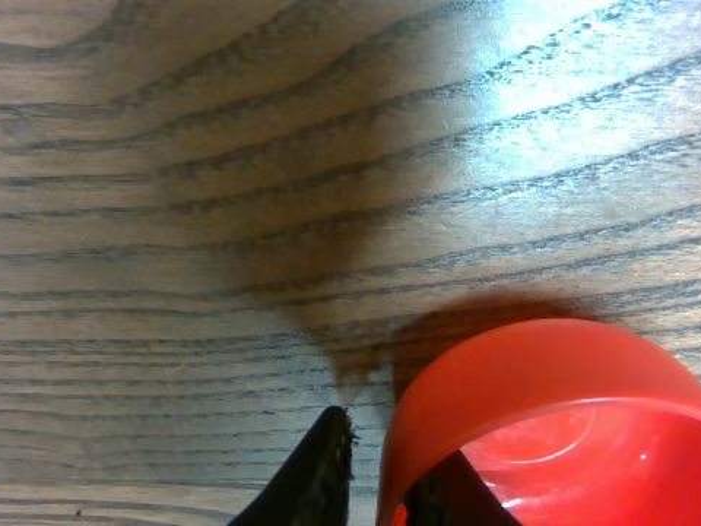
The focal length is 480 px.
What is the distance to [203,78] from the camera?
0.275 ft

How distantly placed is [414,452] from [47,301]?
3.19 inches

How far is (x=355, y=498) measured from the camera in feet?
0.375

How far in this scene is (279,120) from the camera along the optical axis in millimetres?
85

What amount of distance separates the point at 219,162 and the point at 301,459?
0.175 feet

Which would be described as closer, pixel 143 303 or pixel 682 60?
pixel 682 60

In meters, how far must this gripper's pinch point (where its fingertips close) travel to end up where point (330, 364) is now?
0.017

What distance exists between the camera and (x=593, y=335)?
84 mm

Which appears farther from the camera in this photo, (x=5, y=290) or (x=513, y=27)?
(x=5, y=290)

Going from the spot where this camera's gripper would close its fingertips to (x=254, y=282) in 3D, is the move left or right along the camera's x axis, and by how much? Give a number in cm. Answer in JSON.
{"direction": "left", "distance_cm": 2.5}

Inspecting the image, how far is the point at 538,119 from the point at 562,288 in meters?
0.033

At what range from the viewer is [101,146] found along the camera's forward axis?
9.0cm

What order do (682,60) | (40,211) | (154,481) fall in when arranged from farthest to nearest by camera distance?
(154,481)
(40,211)
(682,60)

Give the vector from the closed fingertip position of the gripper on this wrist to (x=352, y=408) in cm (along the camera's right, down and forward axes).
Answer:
(-0.5, -0.2, 1.1)

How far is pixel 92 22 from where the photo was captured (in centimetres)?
8.3

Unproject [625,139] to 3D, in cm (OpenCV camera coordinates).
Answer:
(4.9, -2.2, 8.0)

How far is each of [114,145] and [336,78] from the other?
0.043 m

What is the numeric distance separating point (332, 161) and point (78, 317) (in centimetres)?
6.4

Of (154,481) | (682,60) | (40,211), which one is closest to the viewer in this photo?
(682,60)

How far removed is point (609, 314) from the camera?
92 millimetres

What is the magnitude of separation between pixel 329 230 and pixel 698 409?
69mm

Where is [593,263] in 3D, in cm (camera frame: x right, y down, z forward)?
(4.7, 0.0, 8.9)

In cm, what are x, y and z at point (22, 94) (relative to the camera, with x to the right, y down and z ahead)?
(-5.8, -3.0, 8.8)

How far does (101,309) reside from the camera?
0.102 metres

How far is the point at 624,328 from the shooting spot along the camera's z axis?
9.3 cm

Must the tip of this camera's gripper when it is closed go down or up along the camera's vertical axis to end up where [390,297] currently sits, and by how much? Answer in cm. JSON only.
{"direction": "up", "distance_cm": 2.7}

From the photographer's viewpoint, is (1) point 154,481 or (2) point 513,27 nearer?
(2) point 513,27
